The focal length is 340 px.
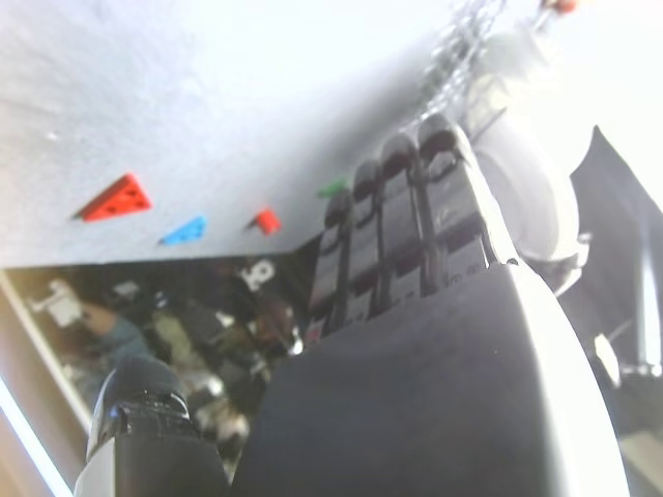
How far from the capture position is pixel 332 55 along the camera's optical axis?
0.271 metres

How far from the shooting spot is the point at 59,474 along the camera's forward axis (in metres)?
0.414

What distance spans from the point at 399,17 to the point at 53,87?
0.808ft

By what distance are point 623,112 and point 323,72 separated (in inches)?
16.92

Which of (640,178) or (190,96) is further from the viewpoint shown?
(640,178)

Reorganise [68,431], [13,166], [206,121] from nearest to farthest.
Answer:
1. [13,166]
2. [206,121]
3. [68,431]

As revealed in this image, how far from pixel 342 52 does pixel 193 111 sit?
12.8 cm

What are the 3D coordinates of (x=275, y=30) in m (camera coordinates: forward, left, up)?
(0.214, 0.050, 0.148)

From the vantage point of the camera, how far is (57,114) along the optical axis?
0.171 m

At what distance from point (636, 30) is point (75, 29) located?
0.531 meters

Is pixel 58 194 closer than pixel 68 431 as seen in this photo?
Yes

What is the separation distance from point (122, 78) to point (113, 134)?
0.044 meters

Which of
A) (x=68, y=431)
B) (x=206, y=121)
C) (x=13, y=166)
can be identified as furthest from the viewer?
(x=68, y=431)

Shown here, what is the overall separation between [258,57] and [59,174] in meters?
0.146

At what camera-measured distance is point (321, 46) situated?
0.829 feet

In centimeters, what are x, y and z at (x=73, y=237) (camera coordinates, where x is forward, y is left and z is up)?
(27.6, 23.1, 2.2)

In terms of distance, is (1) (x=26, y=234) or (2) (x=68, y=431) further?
(2) (x=68, y=431)

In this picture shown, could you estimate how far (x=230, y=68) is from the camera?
0.220 metres

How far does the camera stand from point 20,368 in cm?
43.2

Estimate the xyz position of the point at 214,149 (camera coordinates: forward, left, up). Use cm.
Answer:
(29.2, 12.0, 9.9)

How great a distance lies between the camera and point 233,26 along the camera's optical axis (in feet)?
0.631

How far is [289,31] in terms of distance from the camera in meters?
0.221

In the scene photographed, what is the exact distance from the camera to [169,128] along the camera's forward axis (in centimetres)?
23.4
